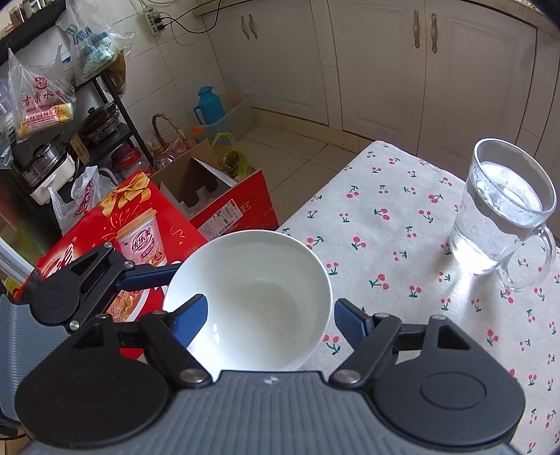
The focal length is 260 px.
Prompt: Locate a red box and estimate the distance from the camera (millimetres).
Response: (116,224), 358 mm

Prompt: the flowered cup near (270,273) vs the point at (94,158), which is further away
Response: I don't see any flowered cup in this image.

